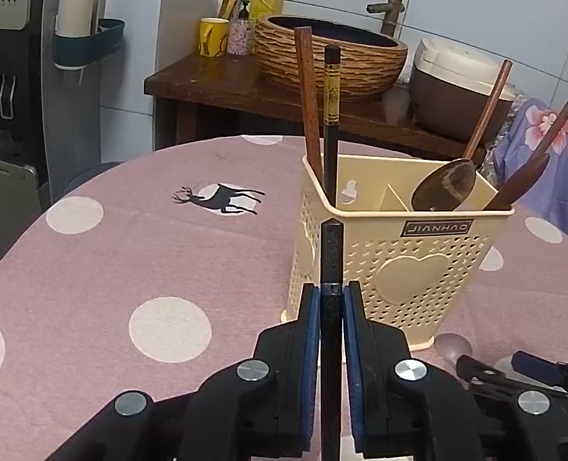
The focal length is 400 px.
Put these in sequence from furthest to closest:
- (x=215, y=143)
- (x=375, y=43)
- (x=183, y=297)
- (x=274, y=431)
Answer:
(x=375, y=43) > (x=215, y=143) > (x=183, y=297) > (x=274, y=431)

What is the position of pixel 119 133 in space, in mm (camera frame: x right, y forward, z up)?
(-451, 982, 251)

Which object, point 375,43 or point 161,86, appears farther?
point 375,43

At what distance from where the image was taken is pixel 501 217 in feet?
0.79

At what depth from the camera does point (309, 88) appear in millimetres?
228

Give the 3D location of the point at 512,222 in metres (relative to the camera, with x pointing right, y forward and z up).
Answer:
(0.349, 0.535, 0.006)

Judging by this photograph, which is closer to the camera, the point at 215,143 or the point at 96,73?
the point at 215,143

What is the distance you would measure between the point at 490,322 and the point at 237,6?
109.4 cm

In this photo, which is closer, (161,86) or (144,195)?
(144,195)

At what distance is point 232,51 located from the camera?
3.473ft

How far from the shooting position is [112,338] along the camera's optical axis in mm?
297

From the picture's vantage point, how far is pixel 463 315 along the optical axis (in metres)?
0.37

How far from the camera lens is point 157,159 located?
53.1 cm

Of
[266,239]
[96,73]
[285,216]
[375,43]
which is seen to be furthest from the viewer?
[375,43]

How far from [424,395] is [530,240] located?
55.2cm

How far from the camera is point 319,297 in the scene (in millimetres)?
111

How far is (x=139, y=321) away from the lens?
1.036 feet

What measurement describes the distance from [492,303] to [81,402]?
40.5 cm

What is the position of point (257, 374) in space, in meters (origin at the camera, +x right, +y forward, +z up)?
(-0.006, 0.078, -0.030)

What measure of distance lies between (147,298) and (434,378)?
12.24 inches

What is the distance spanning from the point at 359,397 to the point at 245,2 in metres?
1.14

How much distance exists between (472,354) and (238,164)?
39.0cm

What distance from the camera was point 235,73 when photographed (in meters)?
0.93
